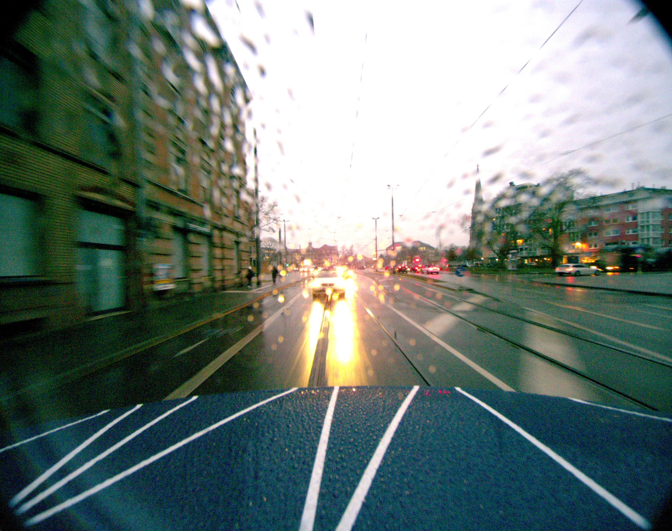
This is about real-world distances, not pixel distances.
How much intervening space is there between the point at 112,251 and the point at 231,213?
28.7ft

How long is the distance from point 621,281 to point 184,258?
3083cm

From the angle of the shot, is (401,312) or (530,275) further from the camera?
(530,275)

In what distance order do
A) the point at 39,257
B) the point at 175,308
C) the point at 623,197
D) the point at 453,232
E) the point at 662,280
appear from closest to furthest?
the point at 39,257 < the point at 175,308 < the point at 453,232 < the point at 662,280 < the point at 623,197

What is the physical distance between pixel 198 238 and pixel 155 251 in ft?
10.4

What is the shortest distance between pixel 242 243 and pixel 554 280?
2695cm

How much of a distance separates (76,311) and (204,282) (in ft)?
21.2

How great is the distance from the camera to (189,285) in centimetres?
1146

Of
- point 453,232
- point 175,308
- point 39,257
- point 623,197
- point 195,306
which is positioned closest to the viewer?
point 39,257

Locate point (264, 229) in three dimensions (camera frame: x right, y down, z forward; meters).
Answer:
(-8.41, -4.46, 27.30)

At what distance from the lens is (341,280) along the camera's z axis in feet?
42.3

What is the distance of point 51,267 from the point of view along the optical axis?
5.84 metres

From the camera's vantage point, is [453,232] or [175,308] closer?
[175,308]

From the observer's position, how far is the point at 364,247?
53.9 meters

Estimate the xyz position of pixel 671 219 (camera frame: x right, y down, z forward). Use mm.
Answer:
(76970, -11160, 54358)

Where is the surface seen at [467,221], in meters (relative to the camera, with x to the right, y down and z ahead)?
(38.74, -14.00, 70.13)

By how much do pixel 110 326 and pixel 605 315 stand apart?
48.3ft

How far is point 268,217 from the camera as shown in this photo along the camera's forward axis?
2608 centimetres

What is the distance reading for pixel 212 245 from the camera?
45.2 ft

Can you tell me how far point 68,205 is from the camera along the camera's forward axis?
20.6 feet

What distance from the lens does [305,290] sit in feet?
56.0

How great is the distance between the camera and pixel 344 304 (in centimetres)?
1036
